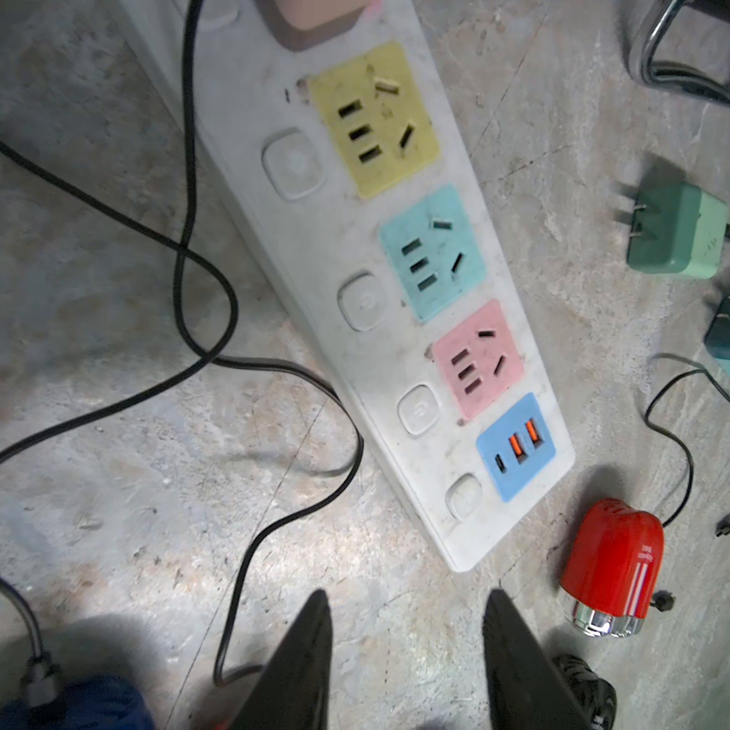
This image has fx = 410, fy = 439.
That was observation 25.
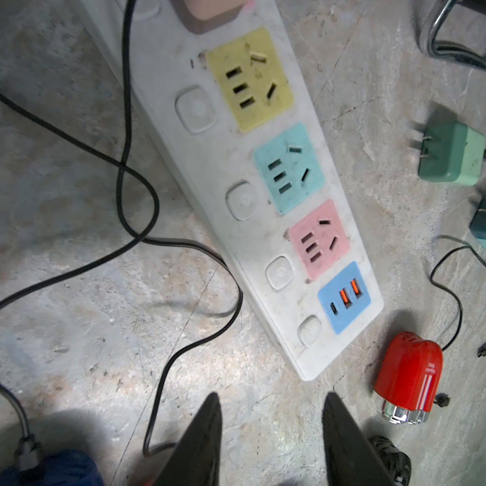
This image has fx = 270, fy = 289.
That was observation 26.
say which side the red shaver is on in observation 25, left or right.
right
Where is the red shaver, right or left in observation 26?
right
